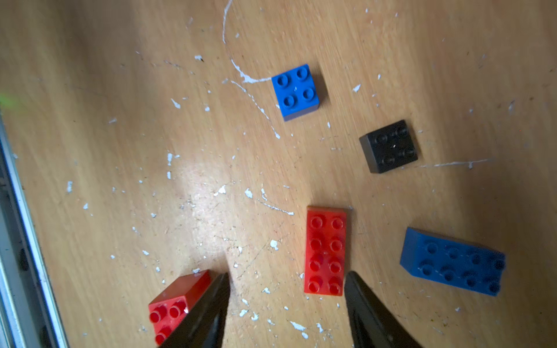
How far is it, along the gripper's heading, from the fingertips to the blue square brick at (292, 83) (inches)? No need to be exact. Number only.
4
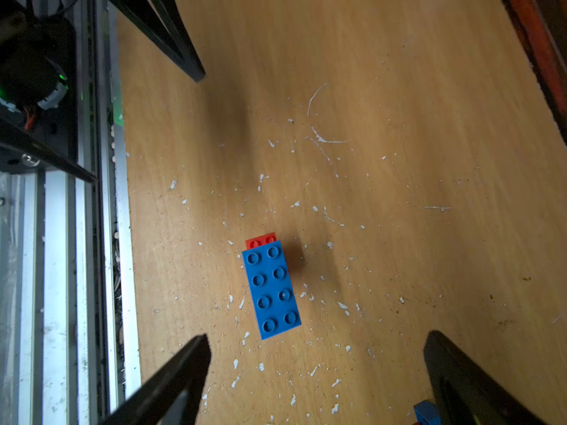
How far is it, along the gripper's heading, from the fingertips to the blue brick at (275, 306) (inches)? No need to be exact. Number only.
3
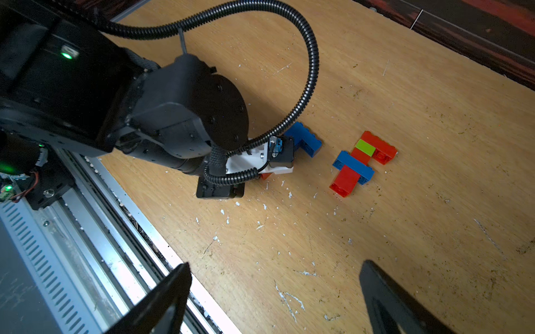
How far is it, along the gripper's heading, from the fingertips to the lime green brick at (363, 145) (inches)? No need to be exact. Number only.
10
